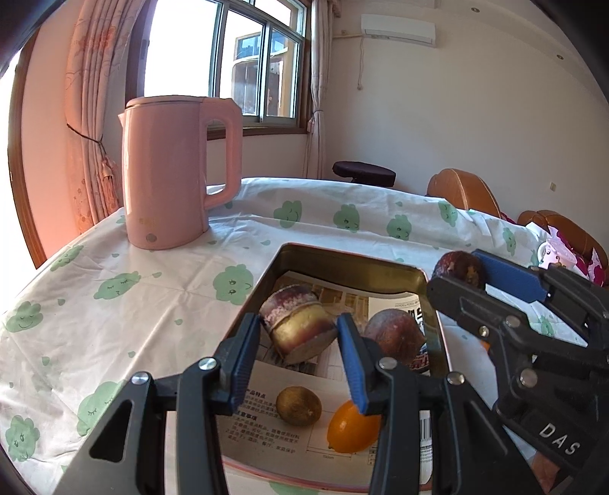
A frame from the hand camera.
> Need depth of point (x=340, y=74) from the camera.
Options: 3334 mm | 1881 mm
1881 mm
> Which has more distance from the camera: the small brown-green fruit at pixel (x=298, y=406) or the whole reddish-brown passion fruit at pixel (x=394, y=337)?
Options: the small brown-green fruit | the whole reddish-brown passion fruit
the whole reddish-brown passion fruit
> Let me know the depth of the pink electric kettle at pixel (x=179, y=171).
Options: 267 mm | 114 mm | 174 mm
267 mm
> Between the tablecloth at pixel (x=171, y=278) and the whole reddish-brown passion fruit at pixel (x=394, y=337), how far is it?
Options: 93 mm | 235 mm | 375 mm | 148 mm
235 mm
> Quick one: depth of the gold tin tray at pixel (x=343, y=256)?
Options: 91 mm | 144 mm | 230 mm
230 mm
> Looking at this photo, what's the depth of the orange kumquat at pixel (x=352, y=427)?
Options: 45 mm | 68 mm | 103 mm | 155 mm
103 mm
